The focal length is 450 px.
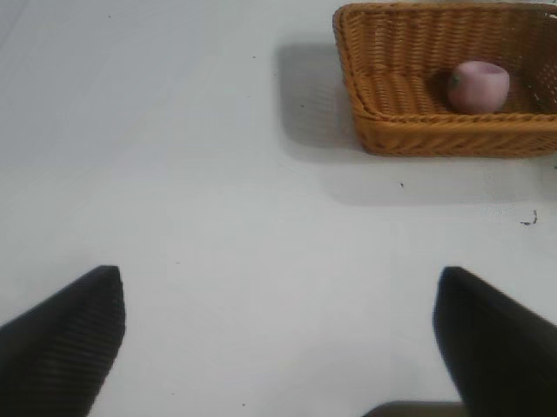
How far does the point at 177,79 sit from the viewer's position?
0.51 meters

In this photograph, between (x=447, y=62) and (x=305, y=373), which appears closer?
(x=305, y=373)

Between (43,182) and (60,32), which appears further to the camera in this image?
(60,32)

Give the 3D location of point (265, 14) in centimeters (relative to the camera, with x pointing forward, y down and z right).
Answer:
(59.2, -24.0, -2.4)

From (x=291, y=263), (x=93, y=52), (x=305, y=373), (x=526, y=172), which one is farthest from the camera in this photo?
(x=93, y=52)

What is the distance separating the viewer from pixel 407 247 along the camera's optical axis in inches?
15.36

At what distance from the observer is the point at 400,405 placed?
1.029ft

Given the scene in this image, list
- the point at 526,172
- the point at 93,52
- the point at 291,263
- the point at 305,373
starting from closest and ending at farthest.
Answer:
1. the point at 305,373
2. the point at 291,263
3. the point at 526,172
4. the point at 93,52

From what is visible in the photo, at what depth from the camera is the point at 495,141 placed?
0.42 metres

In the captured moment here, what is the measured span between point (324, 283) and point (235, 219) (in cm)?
9.6

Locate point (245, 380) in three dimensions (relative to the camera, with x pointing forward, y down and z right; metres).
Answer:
(0.318, 0.130, -0.027)

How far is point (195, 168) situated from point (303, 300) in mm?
164

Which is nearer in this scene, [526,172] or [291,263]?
[291,263]

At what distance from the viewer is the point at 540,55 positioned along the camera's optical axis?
50.6 cm

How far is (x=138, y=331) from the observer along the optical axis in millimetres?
335

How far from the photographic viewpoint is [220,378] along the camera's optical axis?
0.32 metres

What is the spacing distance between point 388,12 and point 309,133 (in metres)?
0.16

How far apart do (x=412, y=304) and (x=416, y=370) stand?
0.05m

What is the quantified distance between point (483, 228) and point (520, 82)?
0.712 feet

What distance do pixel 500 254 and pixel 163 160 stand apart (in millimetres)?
319

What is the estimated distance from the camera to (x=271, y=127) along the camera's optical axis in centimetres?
47.0

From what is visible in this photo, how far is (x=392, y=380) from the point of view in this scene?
1.064 ft

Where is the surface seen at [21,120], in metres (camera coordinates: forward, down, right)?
(0.452, -0.077, -0.262)
